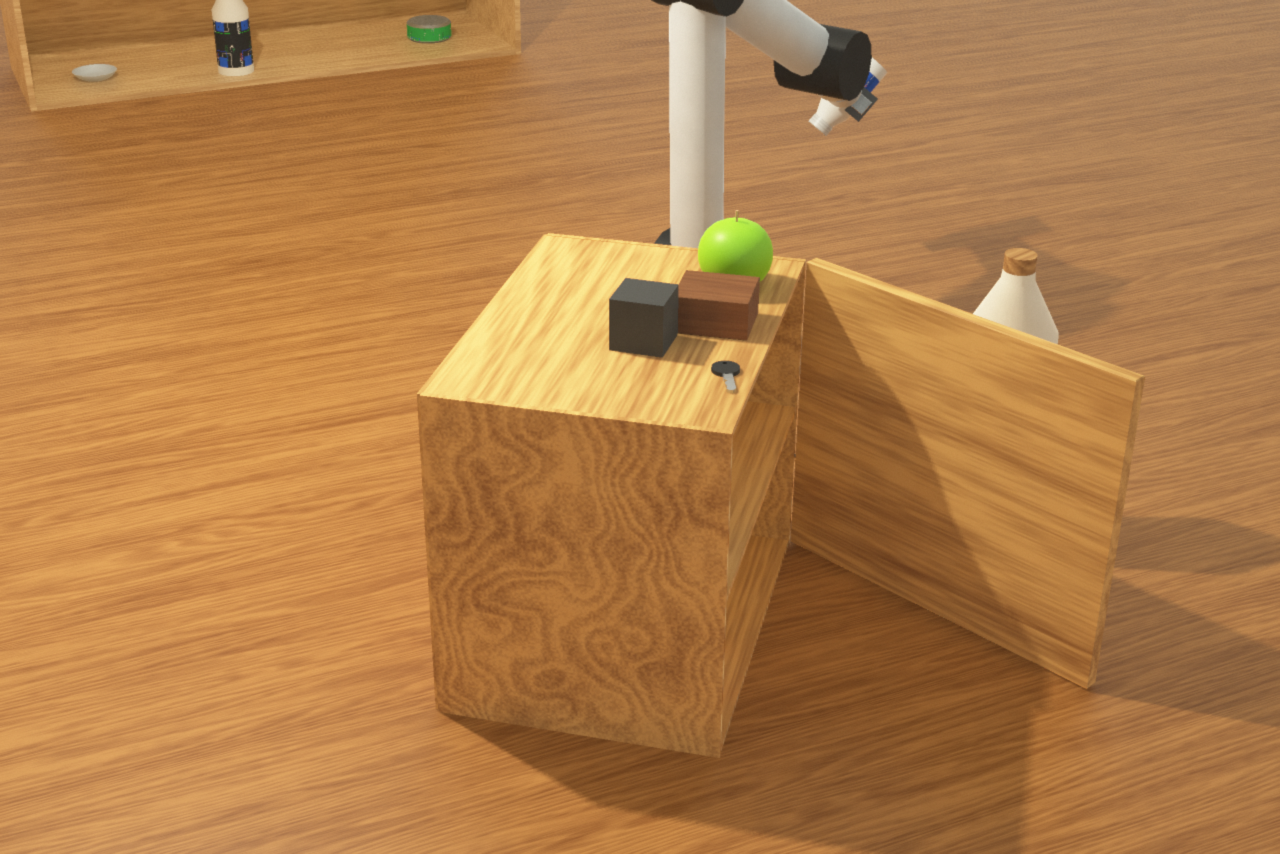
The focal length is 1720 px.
how far between the block located at (717, 304) and the cube located at (643, 317)
=> I get 0.2 ft.
When you look at this photo, can you tell me which of the two, point (862, 161) or the cube located at (643, 317), is positioned farther away from the camera that took it?
=> Farther: point (862, 161)
distance camera the block located at (717, 304)
=> Roughly 4.7 ft from the viewpoint.
Point (1236, 226) closer than point (530, 656)? Yes or no?
=> No.
Is the camera more than 10 ft away from the key located at (726, 373)? Yes or no?
=> No.
How much larger is the depth of point (131, 377) than that of point (1039, 529)?
=> 1.8 ft farther.
